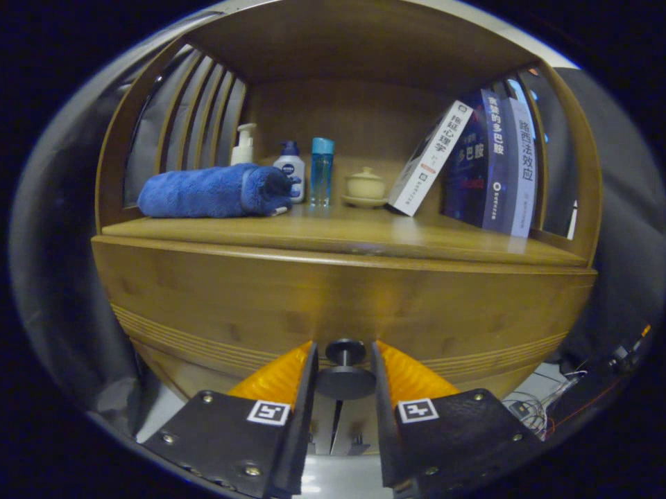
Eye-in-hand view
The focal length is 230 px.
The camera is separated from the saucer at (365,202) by 36.9 cm.
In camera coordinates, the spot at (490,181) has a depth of 24.7 cm.
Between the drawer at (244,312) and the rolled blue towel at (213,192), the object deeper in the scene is the rolled blue towel.
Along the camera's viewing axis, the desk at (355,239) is 14.1 cm out.
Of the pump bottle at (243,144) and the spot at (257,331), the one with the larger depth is the pump bottle at (243,144).
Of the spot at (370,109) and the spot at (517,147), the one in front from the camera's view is the spot at (517,147).
